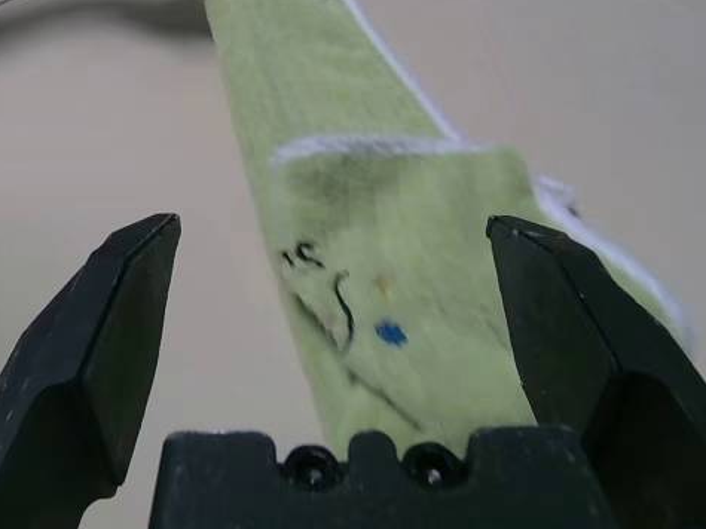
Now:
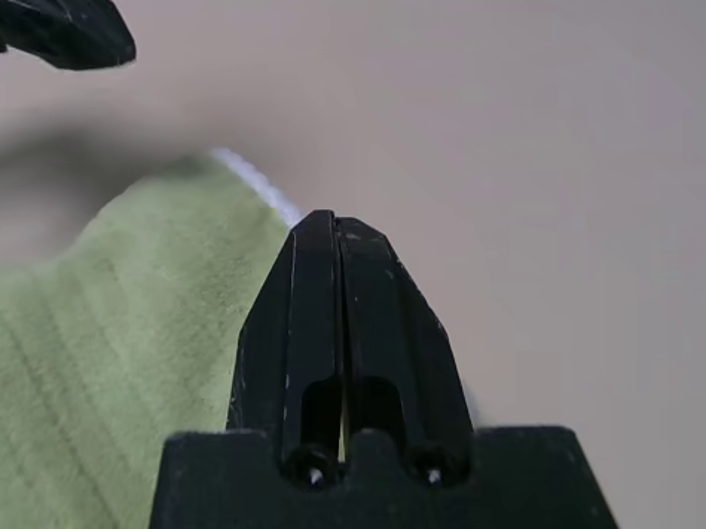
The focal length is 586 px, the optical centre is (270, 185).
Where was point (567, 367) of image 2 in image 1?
[664, 265]
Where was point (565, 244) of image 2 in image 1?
[688, 190]
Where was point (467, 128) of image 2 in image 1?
[622, 92]
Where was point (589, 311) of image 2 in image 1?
[695, 237]
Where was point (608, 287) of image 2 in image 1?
out of view
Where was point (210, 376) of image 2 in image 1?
[385, 201]
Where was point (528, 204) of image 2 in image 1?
[663, 157]
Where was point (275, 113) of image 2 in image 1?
[453, 49]
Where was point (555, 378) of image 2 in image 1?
[652, 269]
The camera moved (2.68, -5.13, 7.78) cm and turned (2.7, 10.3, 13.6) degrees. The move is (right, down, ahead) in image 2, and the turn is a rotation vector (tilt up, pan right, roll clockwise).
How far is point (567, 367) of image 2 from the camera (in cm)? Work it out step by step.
Match in image 1: (664, 265)
Lens distortion: small
Corrected for the turn = (664, 265) rotated by (-2.7, -10.3, -13.6) degrees = (538, 209)
Shift in y = 209 - 367 = -158 px
Pixels from centre = 209 - 185 = 24 px
Depth = (focal length * move down - pixels from centre * move ahead) / shift = (586 * (-5.13) - 24 * 7.78) / (-158) = (-3006.18 - 186.72) / (-158) = -3192.9 / (-158) = 20.2 cm
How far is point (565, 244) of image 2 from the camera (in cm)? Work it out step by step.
Match in image 1: (688, 190)
Lens distortion: small
Corrected for the turn = (688, 190) rotated by (-2.7, -10.3, -13.6) degrees = (540, 139)
Shift in y = 139 - 244 = -105 px
Pixels from centre = 139 - 185 = -46 px
Depth = (focal length * move down - pixels from centre * move ahead) / shift = (586 * (-5.13) - (-46) * 7.78) / (-105) = (-3006.18 - (-357.88)) / (-105) = -2648.3 / (-105) = 25.2 cm
